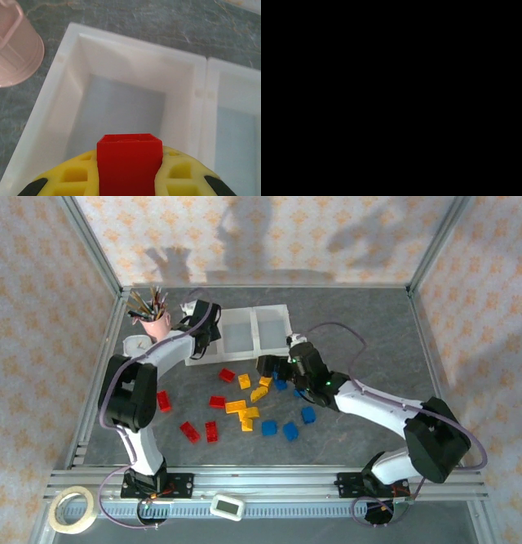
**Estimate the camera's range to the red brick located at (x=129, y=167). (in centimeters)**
I'd estimate 6.7 centimetres.

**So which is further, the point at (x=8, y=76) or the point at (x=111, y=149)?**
It's the point at (x=8, y=76).

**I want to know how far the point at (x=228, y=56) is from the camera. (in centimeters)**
Around 23.6 centimetres.

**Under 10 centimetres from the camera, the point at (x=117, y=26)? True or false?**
false

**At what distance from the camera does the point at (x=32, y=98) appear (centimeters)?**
I'd say 18.9 centimetres.

